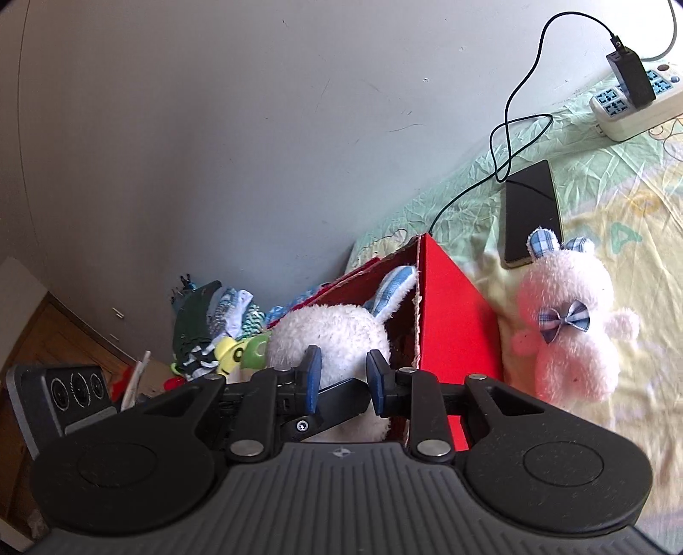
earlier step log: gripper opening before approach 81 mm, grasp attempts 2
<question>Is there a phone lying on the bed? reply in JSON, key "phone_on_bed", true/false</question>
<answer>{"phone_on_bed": true}</answer>
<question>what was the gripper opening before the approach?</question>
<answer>The gripper opening was 81 mm before the approach.</answer>
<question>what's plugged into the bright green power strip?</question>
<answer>strip is white; a black adapter</answer>
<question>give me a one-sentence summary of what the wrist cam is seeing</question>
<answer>A black gripper is at a fluffy pale plush toy by an open red box on a bed, with another plush, a phone and a power strip nearby.</answer>
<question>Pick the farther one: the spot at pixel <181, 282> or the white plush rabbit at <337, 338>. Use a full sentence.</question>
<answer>Of the spot at pixel <181, 282> and the white plush rabbit at <337, 338>, the one with the larger depth is the spot at pixel <181, 282>.</answer>
